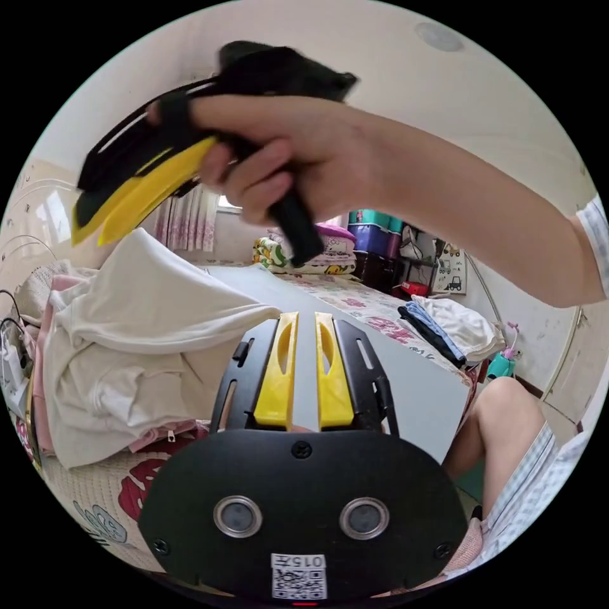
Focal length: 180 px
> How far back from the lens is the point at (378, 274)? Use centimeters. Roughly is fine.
Approximately 295 centimeters
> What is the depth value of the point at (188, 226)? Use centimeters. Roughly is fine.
Approximately 193 centimeters
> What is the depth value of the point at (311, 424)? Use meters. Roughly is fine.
Approximately 0.34 meters
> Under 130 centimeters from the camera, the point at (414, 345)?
Yes
